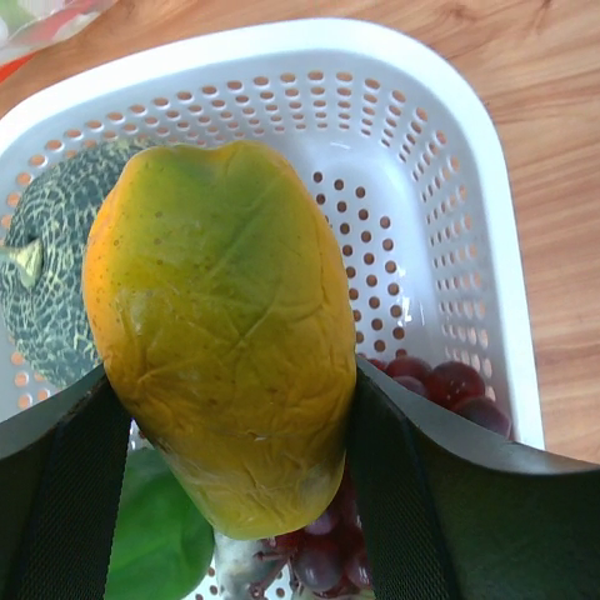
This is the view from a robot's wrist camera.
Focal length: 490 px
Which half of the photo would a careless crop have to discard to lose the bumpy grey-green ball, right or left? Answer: Left.
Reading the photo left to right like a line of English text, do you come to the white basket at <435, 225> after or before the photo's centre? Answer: After.
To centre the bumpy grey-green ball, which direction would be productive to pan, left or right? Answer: Left.
